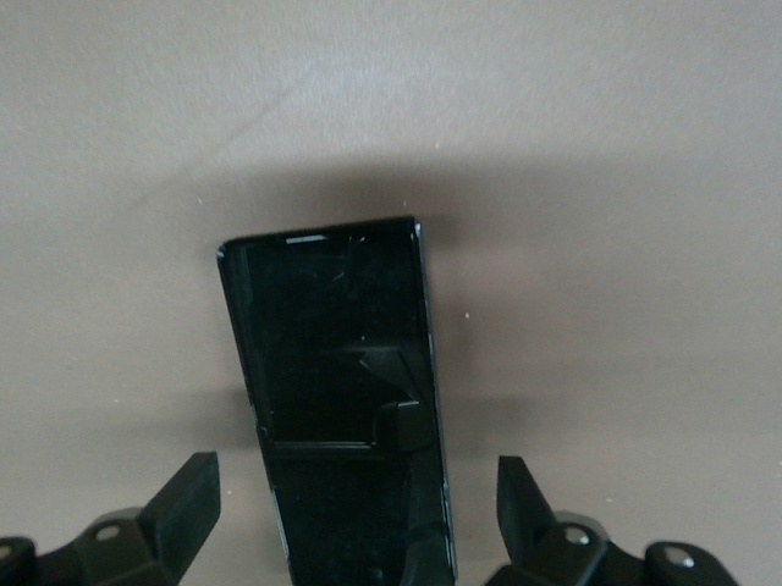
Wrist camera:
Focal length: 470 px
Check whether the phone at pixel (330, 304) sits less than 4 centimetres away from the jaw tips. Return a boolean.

false

